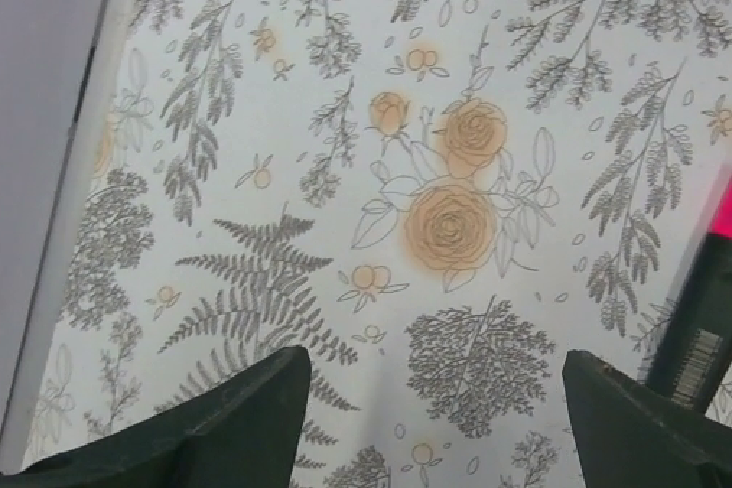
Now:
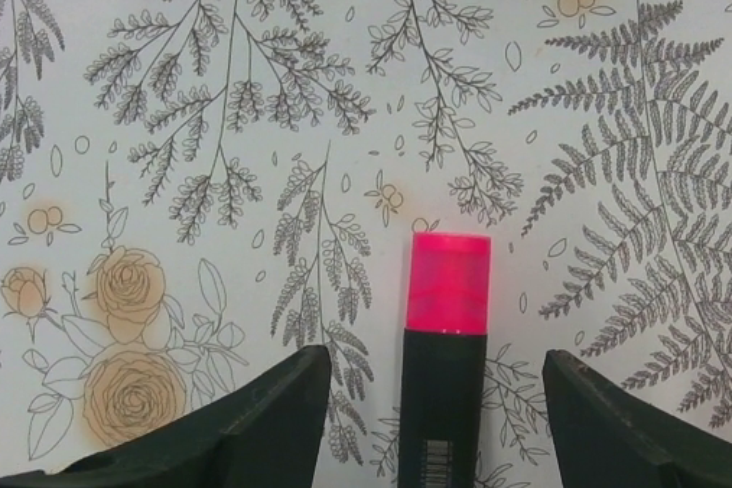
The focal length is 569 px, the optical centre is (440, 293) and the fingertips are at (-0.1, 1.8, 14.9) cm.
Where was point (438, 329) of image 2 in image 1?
out of view
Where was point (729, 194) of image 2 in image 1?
out of view
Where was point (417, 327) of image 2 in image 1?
[725, 234]
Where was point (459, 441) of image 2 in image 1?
[727, 339]
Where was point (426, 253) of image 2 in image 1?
out of view
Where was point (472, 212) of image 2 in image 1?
out of view
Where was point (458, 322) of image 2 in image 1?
out of view
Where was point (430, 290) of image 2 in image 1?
out of view
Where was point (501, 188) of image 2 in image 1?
out of view
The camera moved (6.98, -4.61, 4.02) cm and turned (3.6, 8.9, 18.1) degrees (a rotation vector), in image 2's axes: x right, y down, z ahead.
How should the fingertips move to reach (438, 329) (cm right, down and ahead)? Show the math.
In image 1: out of view, so can't triangulate
Depth ≈ 18.1 cm
Right of the camera = (x - centre x) × depth / focal length = (438 - 440) × 18.1 / 569 = -0.1 cm
Down from the camera = (y - centre y) × depth / focal length = (329 - 293) × 18.1 / 569 = 1.1 cm
Offset = (right, down, depth) - fingertips = (-0.1, 1.1, 18.1) - (-0.1, 1.8, 14.9) = (0.0, -0.7, 3.2) cm
Between the fingers? no
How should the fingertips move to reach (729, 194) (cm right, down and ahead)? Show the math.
In image 1: out of view, so can't triangulate
Depth ≈ 19.5 cm
Right of the camera = (x - centre x) × depth / focal length = (729 - 440) × 19.5 / 569 = 9.9 cm
Down from the camera = (y - centre y) × depth / focal length = (194 - 293) × 19.5 / 569 = -3.4 cm
Offset = (right, down, depth) - fingertips = (9.9, -3.4, 19.5) - (-0.1, 1.8, 14.9) = (10.0, -5.2, 4.6) cm
Between the fingers? no
